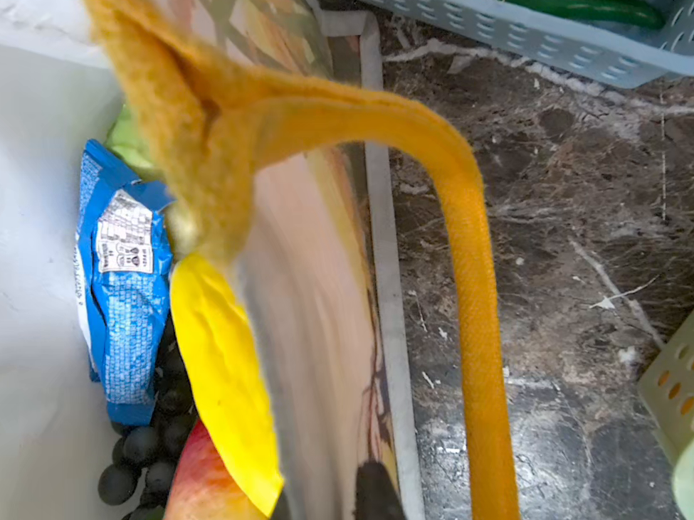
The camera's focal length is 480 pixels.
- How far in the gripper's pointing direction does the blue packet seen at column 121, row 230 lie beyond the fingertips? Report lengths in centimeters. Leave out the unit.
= 12.7
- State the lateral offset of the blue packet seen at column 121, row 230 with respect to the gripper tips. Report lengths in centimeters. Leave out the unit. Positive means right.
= -9.4
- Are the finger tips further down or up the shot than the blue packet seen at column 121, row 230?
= down
